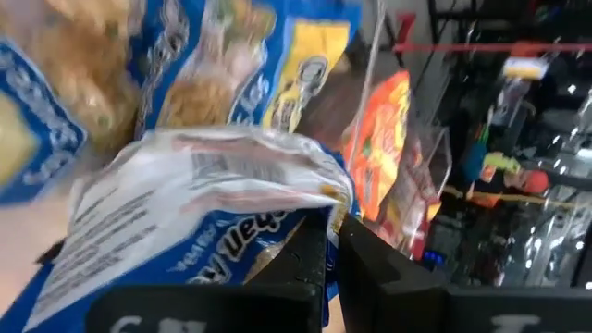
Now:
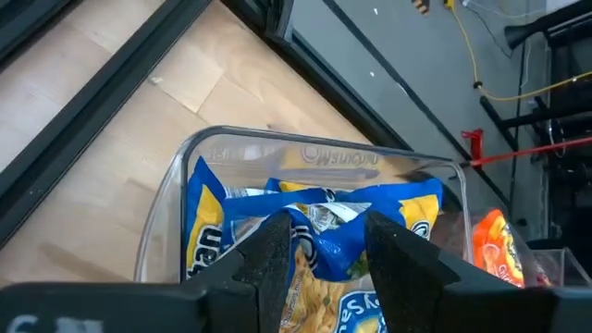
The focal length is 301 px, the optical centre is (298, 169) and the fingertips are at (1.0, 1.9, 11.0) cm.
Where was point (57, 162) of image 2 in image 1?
out of view
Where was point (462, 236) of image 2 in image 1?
[360, 93]
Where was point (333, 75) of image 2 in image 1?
out of view
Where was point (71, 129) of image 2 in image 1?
out of view
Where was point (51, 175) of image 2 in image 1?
out of view
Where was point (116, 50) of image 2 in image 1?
out of view
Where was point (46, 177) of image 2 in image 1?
out of view
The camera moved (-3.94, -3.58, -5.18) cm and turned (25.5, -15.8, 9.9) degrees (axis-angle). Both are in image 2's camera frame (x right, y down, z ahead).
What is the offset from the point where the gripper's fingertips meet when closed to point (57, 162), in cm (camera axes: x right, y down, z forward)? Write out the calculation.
Same point in image 1: out of view, so can't triangulate
Estimated depth ≈ 17.1 cm
Right of the camera ≈ -13.9 cm
Down from the camera ≈ -0.4 cm
Offset = (right, down, depth) - fingertips = (-13.9, -0.4, 17.1) - (1.0, 1.9, 11.0) = (-14.9, -2.3, 6.1) cm
Between the fingers? no
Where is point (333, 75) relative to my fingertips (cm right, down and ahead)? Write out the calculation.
Same point in image 1: out of view, so can't triangulate
Estimated depth ≈ 30.5 cm
Right of the camera = (x - centre x) × depth / focal length = (333 - 298) × 30.5 / 301 = 3.5 cm
Down from the camera = (y - centre y) × depth / focal length = (75 - 169) × 30.5 / 301 = -9.5 cm
Offset = (right, down, depth) - fingertips = (3.5, -9.5, 30.5) - (1.0, 1.9, 11.0) = (2.5, -11.4, 19.5) cm
Between the fingers? no
